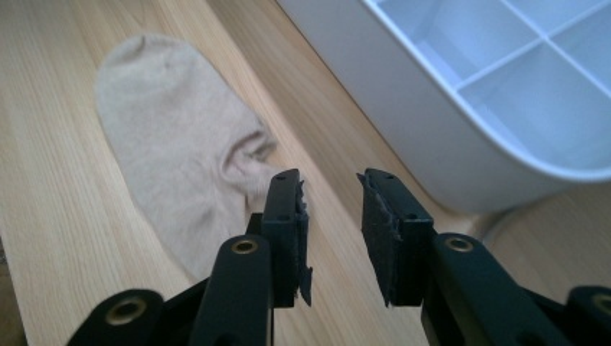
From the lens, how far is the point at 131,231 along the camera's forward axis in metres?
0.178

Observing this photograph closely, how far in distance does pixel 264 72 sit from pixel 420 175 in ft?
0.402

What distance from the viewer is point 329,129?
20.0cm

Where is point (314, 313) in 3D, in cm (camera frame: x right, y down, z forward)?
(0.5, 7.3, 16.3)

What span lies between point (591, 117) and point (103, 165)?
0.875 ft

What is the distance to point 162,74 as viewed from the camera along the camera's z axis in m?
0.215

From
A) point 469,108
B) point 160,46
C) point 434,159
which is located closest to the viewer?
point 469,108

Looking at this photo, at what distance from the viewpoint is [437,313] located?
0.067 metres

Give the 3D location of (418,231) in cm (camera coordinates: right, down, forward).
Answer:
(2.6, 1.3, 7.1)

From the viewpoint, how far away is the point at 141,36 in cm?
22.7

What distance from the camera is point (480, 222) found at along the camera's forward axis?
178mm

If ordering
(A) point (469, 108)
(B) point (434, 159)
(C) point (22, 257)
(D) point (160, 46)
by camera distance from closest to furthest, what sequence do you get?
(A) point (469, 108) → (B) point (434, 159) → (C) point (22, 257) → (D) point (160, 46)

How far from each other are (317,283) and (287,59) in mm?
149

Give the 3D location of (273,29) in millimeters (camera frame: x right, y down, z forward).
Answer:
(-23, -105, 228)

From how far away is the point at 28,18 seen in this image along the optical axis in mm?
234

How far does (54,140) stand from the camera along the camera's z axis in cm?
19.8

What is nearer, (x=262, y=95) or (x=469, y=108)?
(x=469, y=108)

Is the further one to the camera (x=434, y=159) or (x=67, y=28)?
(x=67, y=28)

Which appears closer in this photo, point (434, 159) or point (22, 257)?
point (434, 159)

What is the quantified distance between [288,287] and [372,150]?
13.4 centimetres

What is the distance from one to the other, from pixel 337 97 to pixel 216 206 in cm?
10.4

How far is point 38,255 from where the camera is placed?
0.569 ft

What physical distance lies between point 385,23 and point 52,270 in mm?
210
